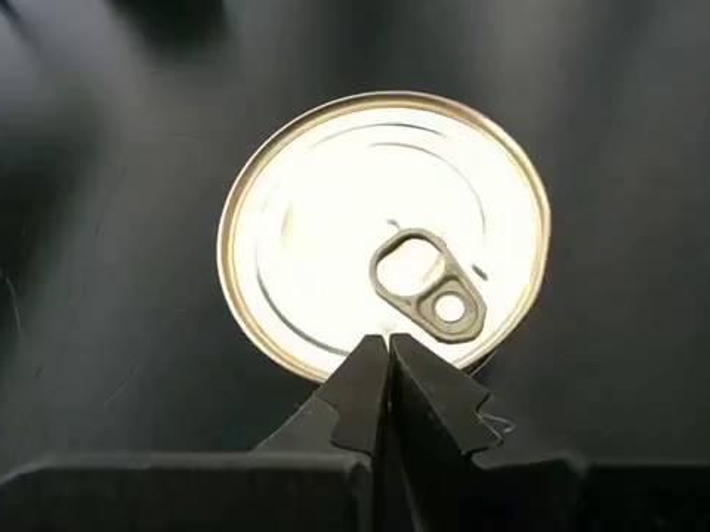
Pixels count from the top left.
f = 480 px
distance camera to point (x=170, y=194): 23.0 cm.
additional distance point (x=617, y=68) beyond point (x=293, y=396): 3.6 cm.
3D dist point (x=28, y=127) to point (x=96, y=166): 5.7 cm.
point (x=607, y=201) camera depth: 19.9 cm.
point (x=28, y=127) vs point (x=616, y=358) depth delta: 8.5 cm.
